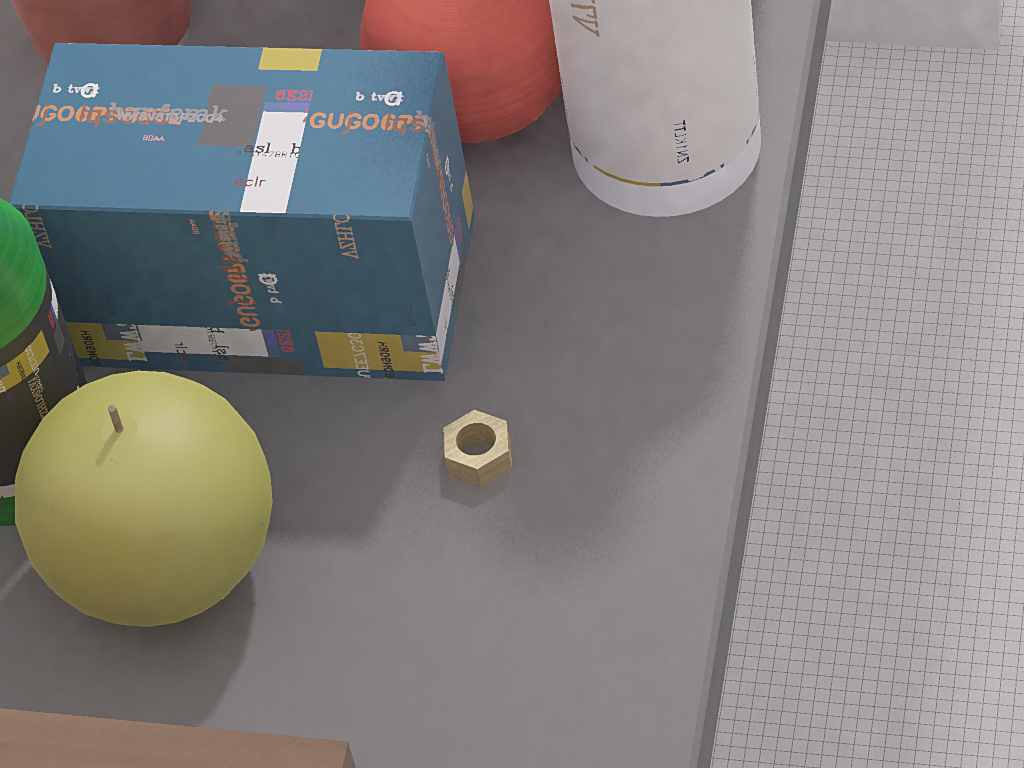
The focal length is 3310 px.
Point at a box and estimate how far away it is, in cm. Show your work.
Position in the image: (251, 208)
Edges: (235, 372), (248, 47)
Size in pixels = √((248 - 235)² + (372 - 47)²) = 325 px
Actual size ≈ 10.2 cm
Distance = focal length · actual size / size in pixels = 3310 · 10.2 / 325 = 103.9 cm
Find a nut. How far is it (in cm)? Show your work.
Position in the image: (473, 434)
Edges: (475, 410), (479, 486)
Size in pixels = √((479 - 475)² + (486 - 410)²) = 76 px
Actual size ≈ 2.4 cm
Distance = focal length · actual size / size in pixels = 3310 · 2.4 / 76 = 104.5 cm
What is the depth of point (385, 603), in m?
0.978
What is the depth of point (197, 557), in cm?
93.9
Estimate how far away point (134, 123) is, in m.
0.996
